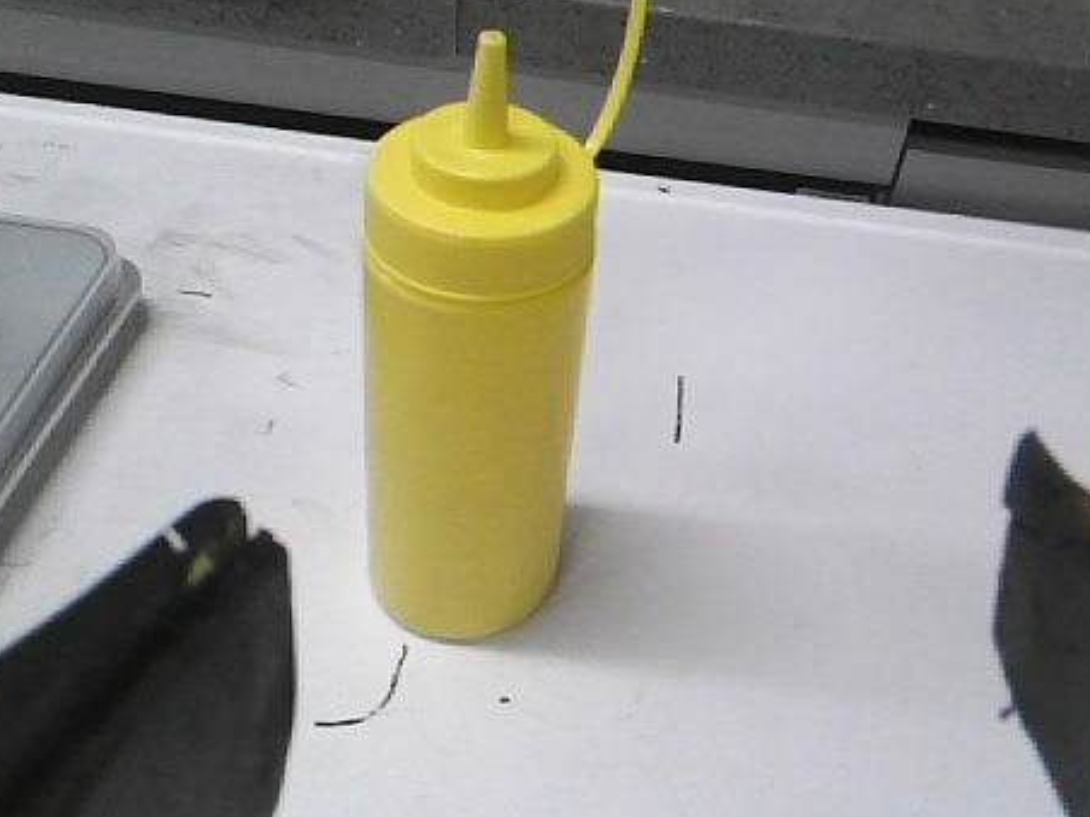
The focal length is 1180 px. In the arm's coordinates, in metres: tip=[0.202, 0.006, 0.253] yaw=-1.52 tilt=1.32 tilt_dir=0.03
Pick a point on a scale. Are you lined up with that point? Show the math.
Scale: at (6, 319)
Spot straight below the gripper: below the image
Offset right in the image ≈ -0.210 m
Offset up in the image ≈ 0.258 m
Image right, in the arm's axes = (cos(yaw), sin(yaw)) = (cos(-1.52), sin(-1.52)) = (0.051, -0.999)
Image up, in the arm's axes = (-sin(yaw), cos(yaw)) = (0.999, 0.051)
Move = offset right × image right + offset up × image up = -0.210 × (0.051, -0.999) + 0.258 × (0.999, 0.051) = (0.247, 0.223) m
Target = tip + move = (0.202, 0.006) + (0.247, 0.223) = (0.449, 0.229) m
Length of the move = √(0.247² + 0.223²) = 0.333 m
Lined up (within 0.02 m)? 0.333 ≥ 0.02, so no
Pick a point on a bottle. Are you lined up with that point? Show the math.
Bottle: at (483, 194)
Spot straight below the gripper: below the image
Offset right in the image ≈ -0.032 m
Offset up in the image ≈ 0.168 m
Image right, in the arm's axes = (cos(yaw), sin(yaw)) = (cos(-1.52), sin(-1.52)) = (0.051, -0.999)
Image up, in the arm's axes = (-sin(yaw), cos(yaw)) = (0.999, 0.051)
Move = offset right × image right + offset up × image up = -0.032 × (0.051, -0.999) + 0.168 × (0.999, 0.051) = (0.166, 0.041) m
Target = tip + move = (0.202, 0.006) + (0.166, 0.041) = (0.368, 0.047) m
Length of the move = √(0.166² + 0.041²) = 0.171 m
Lined up (within 0.02 m)? 0.171 ≥ 0.02, so no
